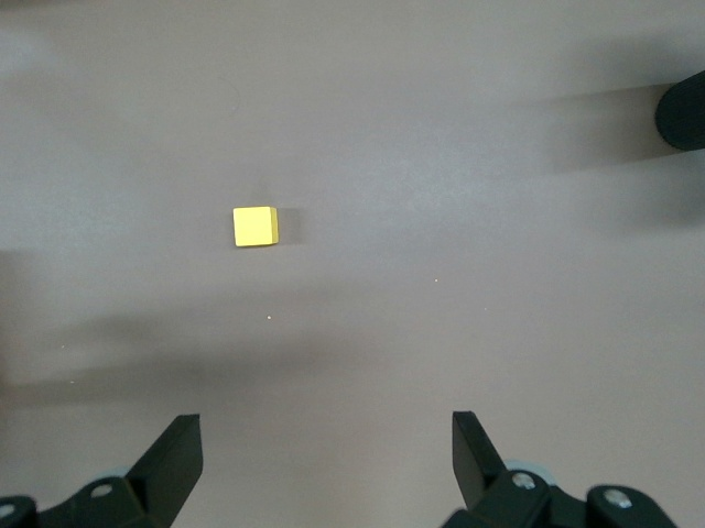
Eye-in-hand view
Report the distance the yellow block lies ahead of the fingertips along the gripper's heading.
0.405 metres
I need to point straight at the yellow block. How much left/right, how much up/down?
0.115 metres to the left, 0.070 metres up
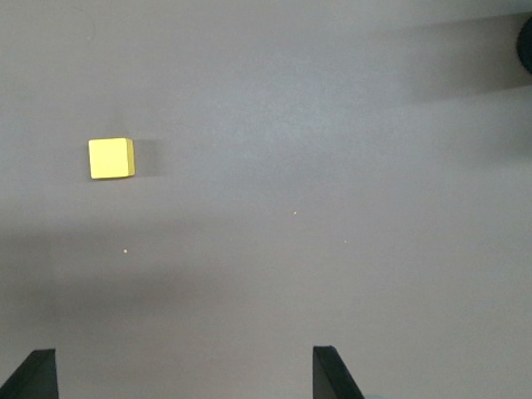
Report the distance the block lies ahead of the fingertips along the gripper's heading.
0.407 metres
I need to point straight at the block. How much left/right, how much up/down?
0.118 metres to the left, 0.067 metres up
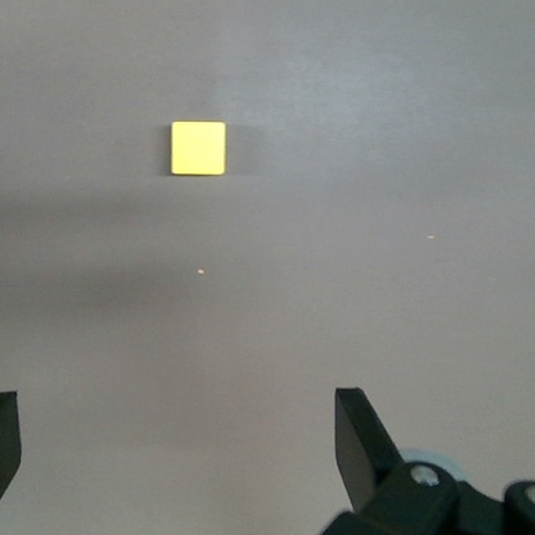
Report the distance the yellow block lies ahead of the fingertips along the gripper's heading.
0.357 metres
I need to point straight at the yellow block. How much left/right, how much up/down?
0.001 metres to the right, 0.079 metres up
